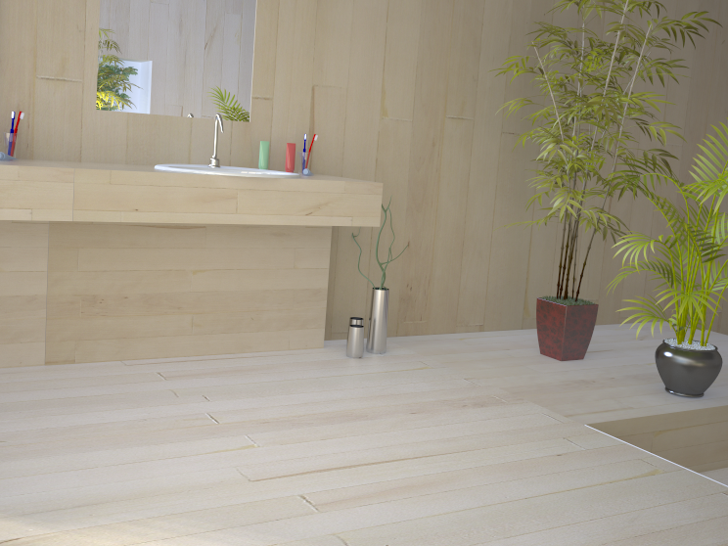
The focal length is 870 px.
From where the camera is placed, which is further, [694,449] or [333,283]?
[333,283]

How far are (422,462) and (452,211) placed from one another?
1955mm

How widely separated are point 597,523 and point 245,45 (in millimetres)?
2387

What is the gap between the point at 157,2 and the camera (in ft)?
11.2

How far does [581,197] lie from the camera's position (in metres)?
4.00

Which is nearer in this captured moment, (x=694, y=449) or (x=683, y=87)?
(x=694, y=449)

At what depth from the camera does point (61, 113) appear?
330cm

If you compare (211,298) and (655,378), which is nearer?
(211,298)

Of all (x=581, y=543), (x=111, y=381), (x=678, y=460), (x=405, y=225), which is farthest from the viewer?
(x=405, y=225)

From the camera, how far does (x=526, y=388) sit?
3490mm

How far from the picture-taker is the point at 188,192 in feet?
10.0

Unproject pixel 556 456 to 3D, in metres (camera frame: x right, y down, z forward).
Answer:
(0.60, 0.57, 2.73)

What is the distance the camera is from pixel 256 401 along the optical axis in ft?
10.0

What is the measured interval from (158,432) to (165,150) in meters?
1.33

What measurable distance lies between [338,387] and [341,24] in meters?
1.64

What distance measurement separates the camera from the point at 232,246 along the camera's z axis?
360 centimetres

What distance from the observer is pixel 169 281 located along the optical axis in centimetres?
349

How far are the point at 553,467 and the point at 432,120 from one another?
2.04 meters

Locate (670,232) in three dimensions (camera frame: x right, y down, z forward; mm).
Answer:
(1815, -242, 5158)

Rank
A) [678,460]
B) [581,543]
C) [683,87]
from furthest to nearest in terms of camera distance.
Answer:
[683,87] → [678,460] → [581,543]

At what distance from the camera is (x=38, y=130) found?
3264 millimetres

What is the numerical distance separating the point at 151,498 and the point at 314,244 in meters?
1.79

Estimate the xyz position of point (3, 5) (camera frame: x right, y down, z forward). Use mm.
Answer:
(-1322, -981, 3128)
